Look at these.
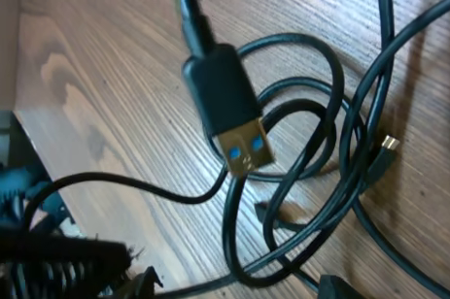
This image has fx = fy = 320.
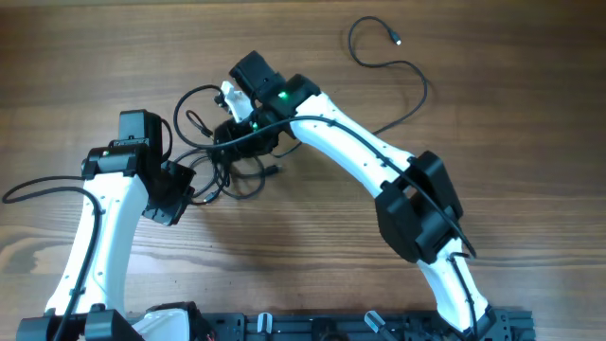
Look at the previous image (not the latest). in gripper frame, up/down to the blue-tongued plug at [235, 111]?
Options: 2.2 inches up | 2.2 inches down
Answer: 2.2 inches up
